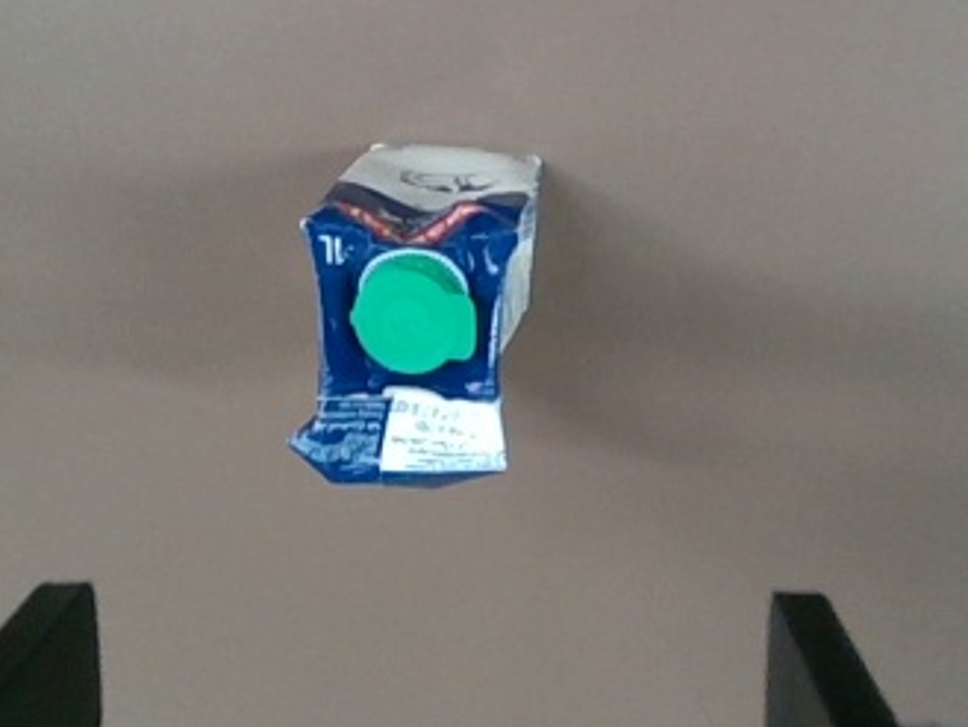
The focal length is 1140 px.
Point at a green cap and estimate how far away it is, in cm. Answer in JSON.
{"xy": [410, 316], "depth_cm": 30.1}
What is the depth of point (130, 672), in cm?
54.4
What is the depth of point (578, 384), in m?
0.516
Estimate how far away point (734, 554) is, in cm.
52.6
